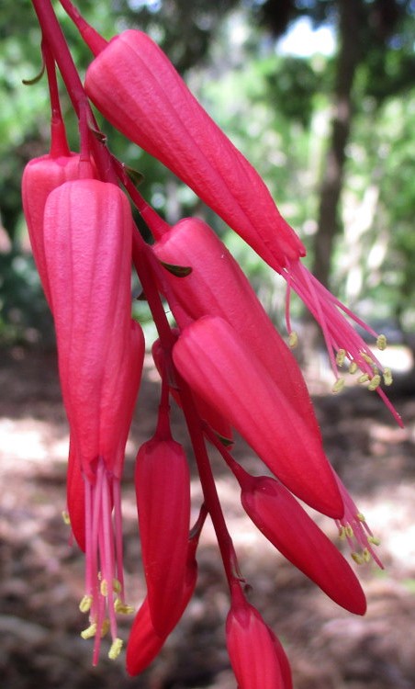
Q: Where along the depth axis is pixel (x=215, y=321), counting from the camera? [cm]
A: 13.2 cm, roughly.
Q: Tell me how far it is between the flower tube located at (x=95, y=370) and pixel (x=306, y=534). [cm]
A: It comes to 3.2 cm.
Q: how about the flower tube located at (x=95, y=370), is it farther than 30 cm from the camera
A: Nope
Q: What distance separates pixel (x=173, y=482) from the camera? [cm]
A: 13.8 cm.
